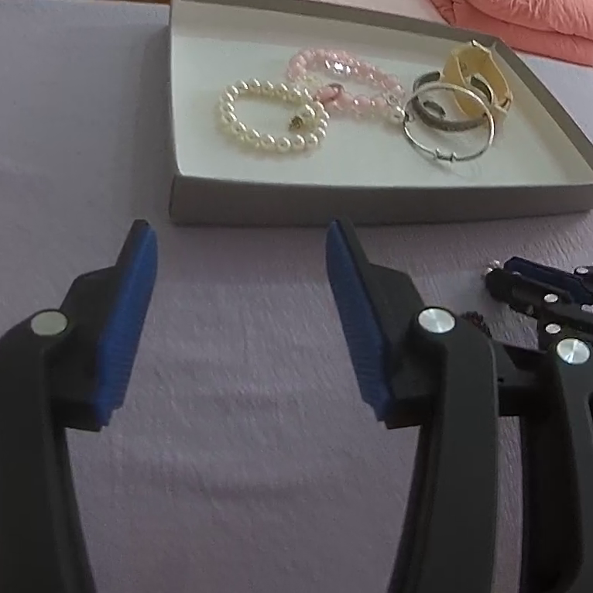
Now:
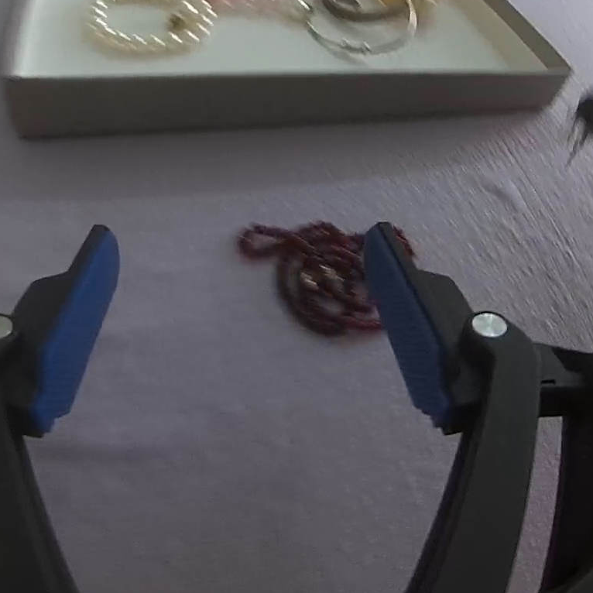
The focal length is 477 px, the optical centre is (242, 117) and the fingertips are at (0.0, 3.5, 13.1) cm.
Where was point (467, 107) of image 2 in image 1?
[531, 211]
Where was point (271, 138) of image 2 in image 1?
[381, 235]
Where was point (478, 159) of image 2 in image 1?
[538, 256]
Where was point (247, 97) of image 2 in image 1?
[371, 204]
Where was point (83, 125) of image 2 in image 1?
[233, 218]
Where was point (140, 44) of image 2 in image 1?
[270, 142]
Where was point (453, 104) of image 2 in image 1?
[521, 210]
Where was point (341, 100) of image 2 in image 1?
[437, 206]
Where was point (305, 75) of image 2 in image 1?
[412, 187]
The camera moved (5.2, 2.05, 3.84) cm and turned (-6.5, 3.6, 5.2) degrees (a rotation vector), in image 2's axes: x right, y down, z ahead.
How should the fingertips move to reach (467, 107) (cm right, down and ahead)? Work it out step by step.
Same point in image 1: (531, 211)
Lens distortion: too large to triangulate
Depth by eye ≈ 25.1 cm
Right of the camera ≈ 12.9 cm
Down from the camera ≈ -0.6 cm
From the fingertips = (right, down, depth) − fingertips = (12.9, -0.6, 25.1) − (0.0, 3.5, 13.1) = (12.9, -4.1, 12.0) cm
Is that point where the fingertips would close? no
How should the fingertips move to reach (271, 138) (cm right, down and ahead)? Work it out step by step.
Same point in image 1: (381, 235)
Lens distortion: too large to triangulate
Depth by eye ≈ 22.0 cm
Right of the camera = (x − centre x) × depth ÷ focal length = (271 − 242) × 22.0 ÷ 477 = 1.3 cm
Down from the camera = (y − centre y) × depth ÷ focal length = (138 − 117) × 22.0 ÷ 477 = 1.0 cm
From the fingertips = (right, down, depth) − fingertips = (1.3, 1.0, 22.0) − (0.0, 3.5, 13.1) = (1.3, -2.5, 8.9) cm
Is that point where the fingertips would close? no
